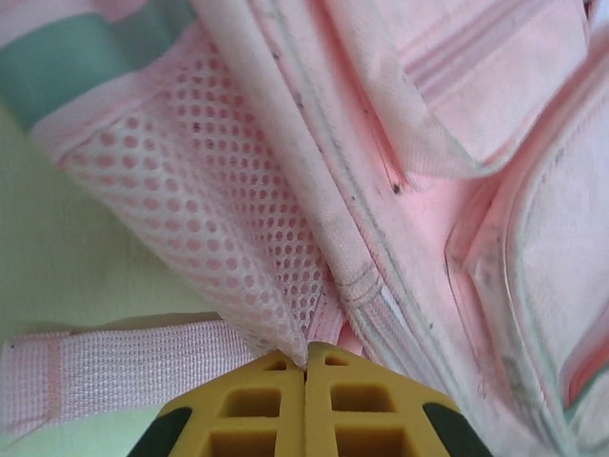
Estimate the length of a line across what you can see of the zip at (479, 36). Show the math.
Physical size ≈ 1.1 cm
Edge pixels: (469, 21), (491, 53)
Apparent size = √((491 − 469)² + (53 − 21)²) = 39 px
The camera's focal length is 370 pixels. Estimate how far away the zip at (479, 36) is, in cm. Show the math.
Distance = focal length × physical size / apparent size = 370 × 1.1 / 39 = 10.4 cm
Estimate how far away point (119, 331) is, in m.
0.114
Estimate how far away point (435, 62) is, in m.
0.100
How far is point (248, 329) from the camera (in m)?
0.083
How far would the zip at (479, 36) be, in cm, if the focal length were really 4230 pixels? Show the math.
Distance = focal length × physical size / apparent size = 4230 × 1.1 / 39 = 119.3 cm
